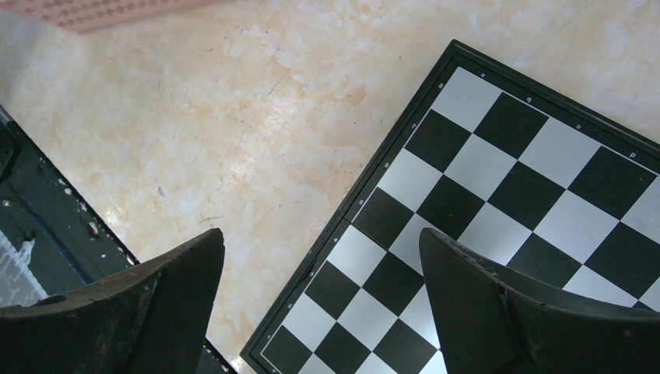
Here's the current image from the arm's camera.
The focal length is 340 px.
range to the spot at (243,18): 0.329 m
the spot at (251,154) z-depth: 0.323 m
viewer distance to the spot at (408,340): 0.254 m
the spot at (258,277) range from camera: 0.319 m
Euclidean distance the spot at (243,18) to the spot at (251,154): 0.135 m
